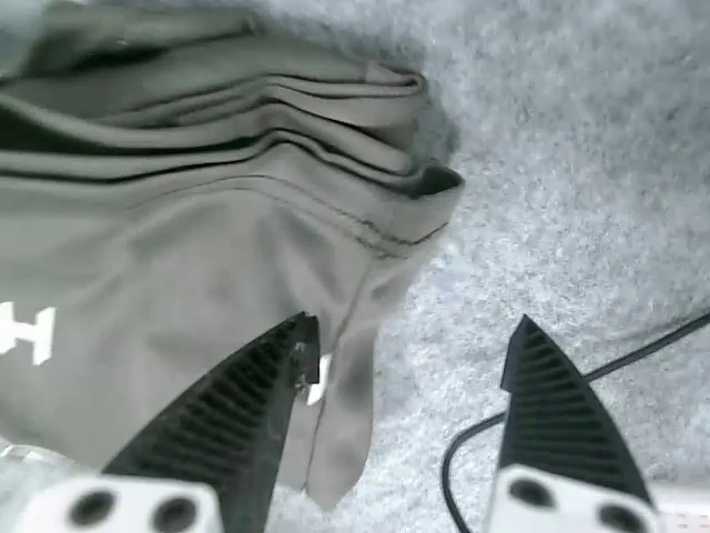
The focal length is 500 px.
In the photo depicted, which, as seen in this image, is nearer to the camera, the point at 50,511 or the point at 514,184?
the point at 50,511

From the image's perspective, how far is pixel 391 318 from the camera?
188 millimetres

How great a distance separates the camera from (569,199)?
163mm

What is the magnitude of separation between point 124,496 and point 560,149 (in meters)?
0.143

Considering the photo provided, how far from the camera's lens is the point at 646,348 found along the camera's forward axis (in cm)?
19.8

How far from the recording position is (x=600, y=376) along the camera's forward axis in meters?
0.206

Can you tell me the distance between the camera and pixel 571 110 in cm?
14.8

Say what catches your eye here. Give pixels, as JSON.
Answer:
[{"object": "shirt", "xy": [165, 255]}, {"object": "black cable", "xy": [479, 428]}]

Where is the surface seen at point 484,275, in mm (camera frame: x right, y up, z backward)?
(48, -6, -178)

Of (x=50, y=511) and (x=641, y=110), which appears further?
(x=641, y=110)

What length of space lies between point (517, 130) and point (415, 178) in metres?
0.033

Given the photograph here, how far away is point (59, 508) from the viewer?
7.1cm

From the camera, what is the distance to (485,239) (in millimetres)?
170

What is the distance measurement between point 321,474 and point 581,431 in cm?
17.2

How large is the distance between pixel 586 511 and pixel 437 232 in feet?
0.350

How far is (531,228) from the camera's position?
16.8 cm

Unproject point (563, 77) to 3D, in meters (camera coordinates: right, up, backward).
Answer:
(0.060, 0.051, -0.143)

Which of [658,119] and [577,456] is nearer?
[577,456]
